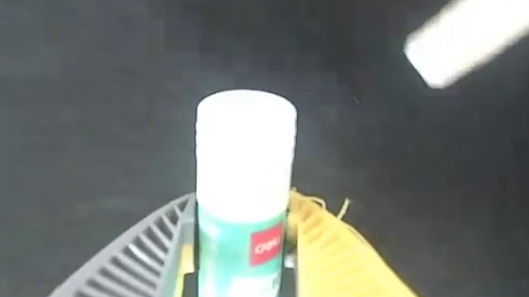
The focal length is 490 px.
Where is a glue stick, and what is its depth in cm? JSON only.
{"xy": [230, 267], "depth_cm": 12.2}
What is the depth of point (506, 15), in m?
0.152
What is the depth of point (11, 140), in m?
0.195
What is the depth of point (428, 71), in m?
0.160
